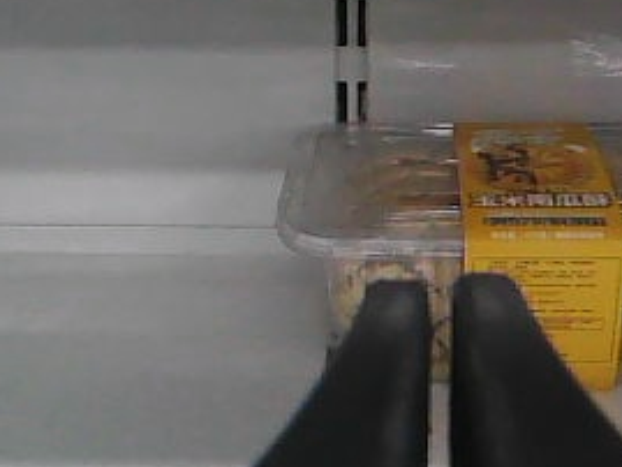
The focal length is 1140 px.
How far into the scene is the surface at [405, 213], counting from the camera? Use centimetres.
=> 53.4 cm.
How far into the scene is the surface at [283, 271], counting from the camera? Use centimetres.
=> 67.8 cm.
How far into the scene is the surface at [313, 419], counting from the camera? Use centimetres.
=> 9.1 cm.
How far into the scene is the surface at [45, 114], counting from the camera? Use centimetres.
=> 67.5 cm.
How far into the scene is the surface at [112, 269], counting from the camera? Use centimetres.
=> 68.9 cm.
How far into the scene is the surface at [375, 58], counting from the camera? Use centimetres.
=> 64.0 cm.
how far away is the surface at [433, 10] from the camera in this shot
Use centimetres.
=> 62.3 cm.
